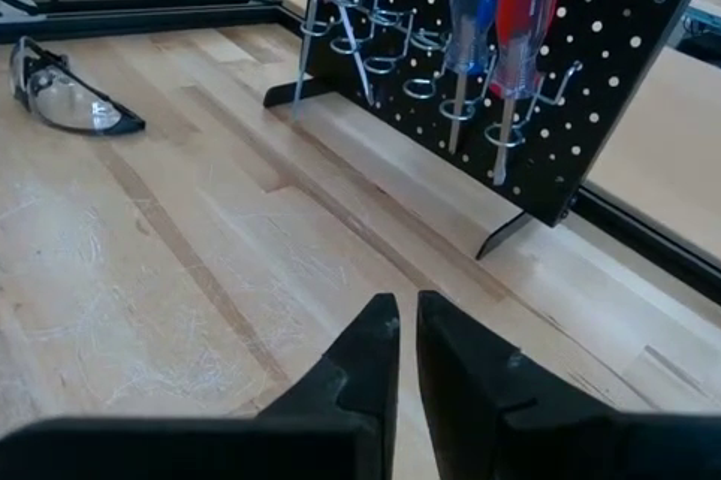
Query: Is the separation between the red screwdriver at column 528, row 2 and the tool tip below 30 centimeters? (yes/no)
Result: yes
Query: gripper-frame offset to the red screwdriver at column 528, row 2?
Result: right: 7.7 centimeters, then up: 8.1 centimeters, then forward: 18.5 centimeters
